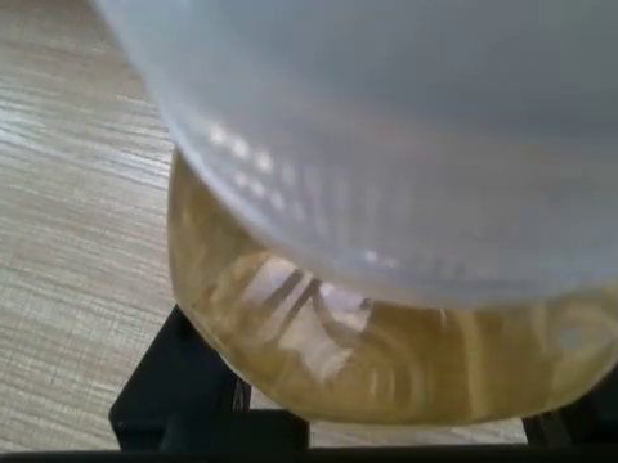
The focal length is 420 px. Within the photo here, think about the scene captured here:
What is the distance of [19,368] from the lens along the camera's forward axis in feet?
0.576

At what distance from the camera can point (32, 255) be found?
0.186 m

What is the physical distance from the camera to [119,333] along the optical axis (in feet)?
0.574

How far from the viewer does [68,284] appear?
181 mm

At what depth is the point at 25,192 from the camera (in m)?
0.193

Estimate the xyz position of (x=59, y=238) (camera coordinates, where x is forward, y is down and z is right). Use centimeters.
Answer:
(18.6, 0.3, -10.7)

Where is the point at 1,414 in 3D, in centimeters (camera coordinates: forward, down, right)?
(17.2, 7.3, -12.1)

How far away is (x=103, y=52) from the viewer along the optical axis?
206mm

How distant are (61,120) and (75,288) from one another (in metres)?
0.080

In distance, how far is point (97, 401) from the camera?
6.68 inches

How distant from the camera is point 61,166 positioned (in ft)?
0.637

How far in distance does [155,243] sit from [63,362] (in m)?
0.059

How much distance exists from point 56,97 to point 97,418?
14.5 centimetres

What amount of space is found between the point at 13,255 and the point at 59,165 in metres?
0.043

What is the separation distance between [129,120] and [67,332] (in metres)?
0.096

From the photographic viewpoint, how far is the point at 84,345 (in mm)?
175

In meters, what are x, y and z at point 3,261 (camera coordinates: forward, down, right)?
(0.186, 0.013, -0.131)
